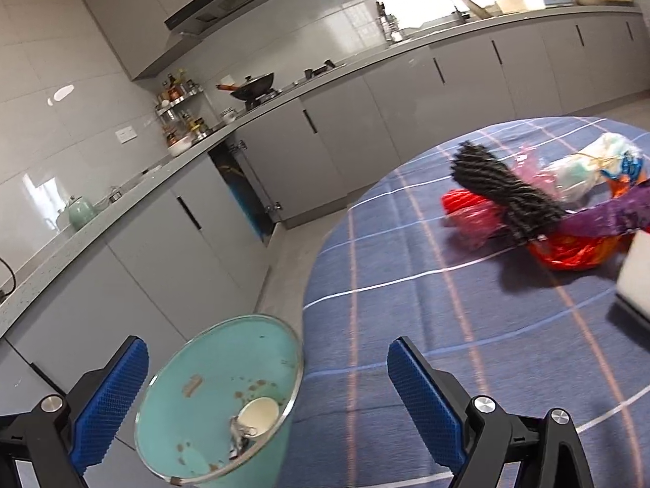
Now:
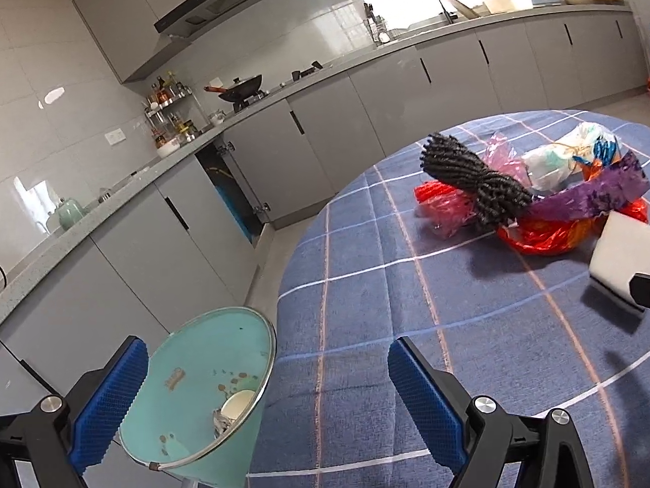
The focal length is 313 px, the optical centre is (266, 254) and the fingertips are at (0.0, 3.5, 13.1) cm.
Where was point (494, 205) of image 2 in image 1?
[527, 220]
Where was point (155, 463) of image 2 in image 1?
[176, 478]
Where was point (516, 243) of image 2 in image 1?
[545, 258]
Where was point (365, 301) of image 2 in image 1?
[396, 315]
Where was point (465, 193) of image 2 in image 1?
[495, 205]
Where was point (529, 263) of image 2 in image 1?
[557, 278]
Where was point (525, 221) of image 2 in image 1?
[555, 236]
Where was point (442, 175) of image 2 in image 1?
[473, 185]
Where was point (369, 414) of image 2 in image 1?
[404, 434]
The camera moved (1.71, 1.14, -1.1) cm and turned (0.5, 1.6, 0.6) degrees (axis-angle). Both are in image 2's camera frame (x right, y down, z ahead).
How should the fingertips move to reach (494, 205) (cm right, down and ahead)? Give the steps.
Match in image 1: (527, 220)
Lens distortion: too large to triangulate
Depth by eye: about 18.7 cm
Right of the camera: about 17.1 cm
Down from the camera: about -3.7 cm
From the fingertips = (right, down, depth) - fingertips = (17.1, -3.7, 18.7) - (0.0, 3.5, 13.1) = (17.1, -7.2, 5.6) cm
Is that point where the fingertips would close? no
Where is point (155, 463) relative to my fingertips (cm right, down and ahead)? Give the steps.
Match in image 1: (176, 478)
Lens distortion: too large to triangulate
Depth by eye: about 22.1 cm
Right of the camera: about -10.0 cm
Down from the camera: about 18.8 cm
From the fingertips = (right, down, depth) - fingertips = (-10.0, 18.8, 22.1) - (0.0, 3.5, 13.1) = (-10.0, 15.3, 9.0) cm
Is that point where the fingertips would close? no
